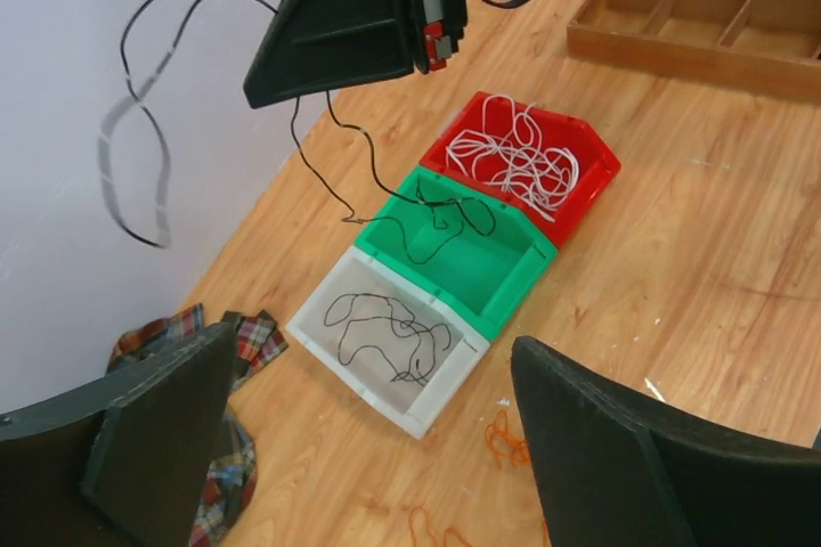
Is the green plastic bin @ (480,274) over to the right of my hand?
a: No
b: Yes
b
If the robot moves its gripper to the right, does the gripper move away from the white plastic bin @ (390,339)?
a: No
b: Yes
a
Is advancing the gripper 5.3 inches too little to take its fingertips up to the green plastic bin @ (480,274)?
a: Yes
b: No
a
